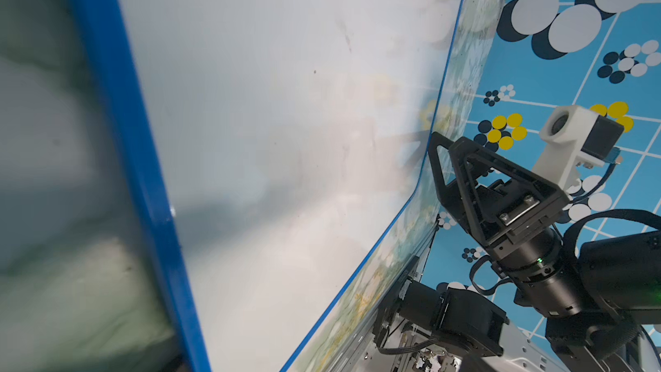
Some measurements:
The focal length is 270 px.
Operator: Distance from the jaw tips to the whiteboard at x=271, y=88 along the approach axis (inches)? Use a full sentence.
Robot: The whiteboard at x=271, y=88 lies ahead of the gripper tips, along the gripper axis, by 1.4 inches.
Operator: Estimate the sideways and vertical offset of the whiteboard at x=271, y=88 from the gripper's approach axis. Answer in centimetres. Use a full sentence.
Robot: To line the gripper up with the whiteboard at x=271, y=88 in its own frame, it should move 1.6 centimetres to the left and 8.2 centimetres up.
